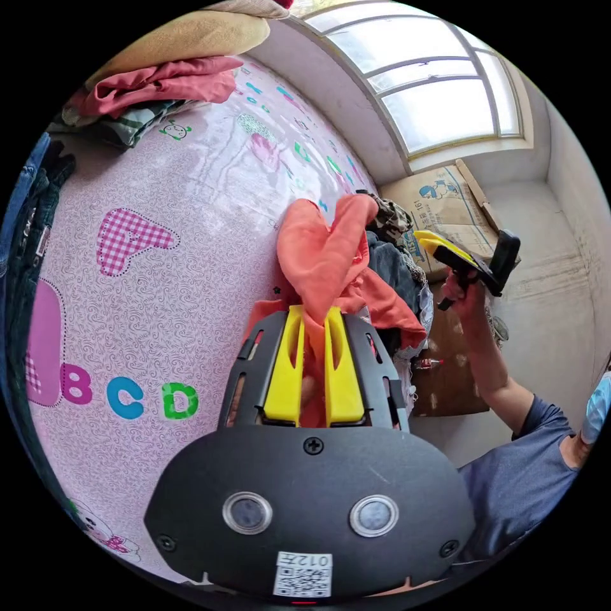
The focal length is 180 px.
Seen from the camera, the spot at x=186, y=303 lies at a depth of 19 cm.
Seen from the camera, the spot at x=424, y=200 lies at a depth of 127 cm.
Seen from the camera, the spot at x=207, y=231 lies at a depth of 22 cm.
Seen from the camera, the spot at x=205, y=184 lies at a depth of 22 cm.
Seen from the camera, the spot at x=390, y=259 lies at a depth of 76 cm.
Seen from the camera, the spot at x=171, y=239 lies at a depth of 18 cm.
